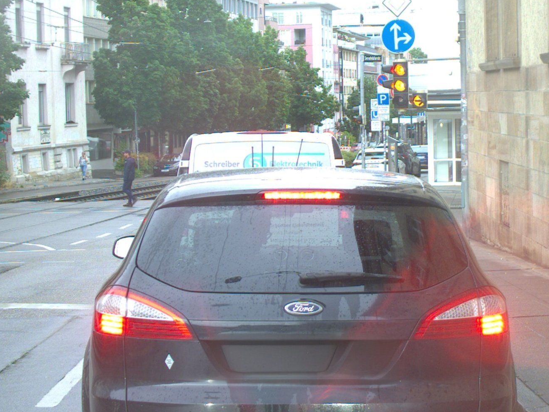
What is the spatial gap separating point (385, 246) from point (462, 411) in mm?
675

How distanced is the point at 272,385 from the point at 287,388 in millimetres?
65

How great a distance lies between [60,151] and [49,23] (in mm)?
6858

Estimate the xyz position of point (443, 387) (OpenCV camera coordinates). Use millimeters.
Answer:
(638, 680, 5417)

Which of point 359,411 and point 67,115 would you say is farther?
point 67,115

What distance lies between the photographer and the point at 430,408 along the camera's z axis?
17.4ft

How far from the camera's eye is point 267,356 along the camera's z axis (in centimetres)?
528

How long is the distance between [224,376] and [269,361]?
17 centimetres

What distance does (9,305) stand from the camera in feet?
50.8

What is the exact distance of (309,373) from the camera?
5.27m

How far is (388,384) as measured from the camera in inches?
207

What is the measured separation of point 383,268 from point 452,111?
37323mm

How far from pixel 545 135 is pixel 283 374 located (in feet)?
44.6

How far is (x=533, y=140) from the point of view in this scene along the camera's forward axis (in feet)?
63.2

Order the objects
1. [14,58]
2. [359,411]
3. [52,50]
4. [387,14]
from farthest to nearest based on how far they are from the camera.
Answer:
1. [52,50]
2. [14,58]
3. [387,14]
4. [359,411]

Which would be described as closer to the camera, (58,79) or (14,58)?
(14,58)

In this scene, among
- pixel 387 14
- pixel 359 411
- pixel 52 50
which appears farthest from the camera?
pixel 52 50

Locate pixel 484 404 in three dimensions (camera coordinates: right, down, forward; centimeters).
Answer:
(78, 73, 533)

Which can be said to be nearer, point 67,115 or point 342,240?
point 342,240

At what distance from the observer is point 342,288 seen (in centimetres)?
527

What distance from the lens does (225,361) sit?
5.29 m

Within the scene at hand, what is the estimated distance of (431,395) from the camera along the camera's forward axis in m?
5.25

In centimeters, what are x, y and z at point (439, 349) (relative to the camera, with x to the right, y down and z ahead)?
(61, 53, 532)
